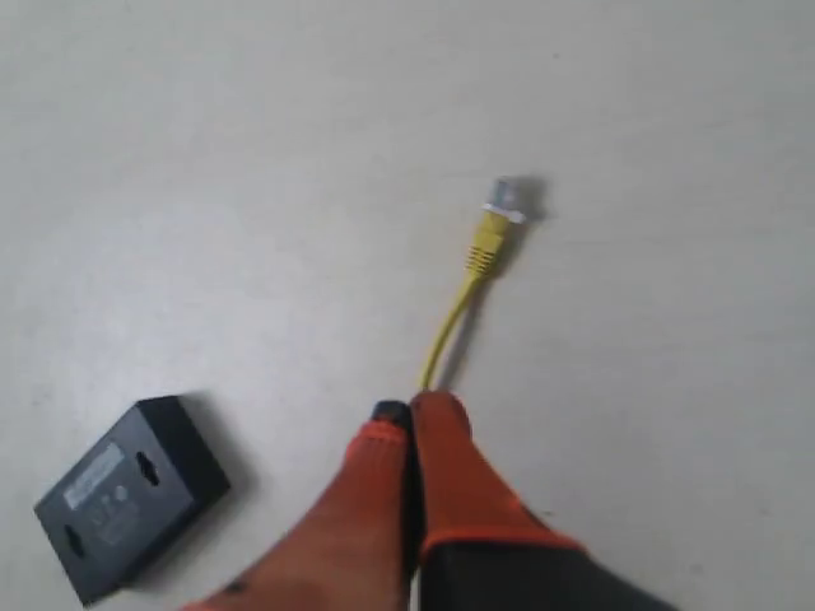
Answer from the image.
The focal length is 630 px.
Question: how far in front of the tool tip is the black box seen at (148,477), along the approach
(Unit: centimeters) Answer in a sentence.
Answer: To be level with the black box seen at (148,477), the gripper must still advance 13.0 cm.

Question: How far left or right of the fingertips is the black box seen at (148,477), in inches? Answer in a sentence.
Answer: The lateral move that lines the hand up with the black box seen at (148,477) is 4.5 in left.

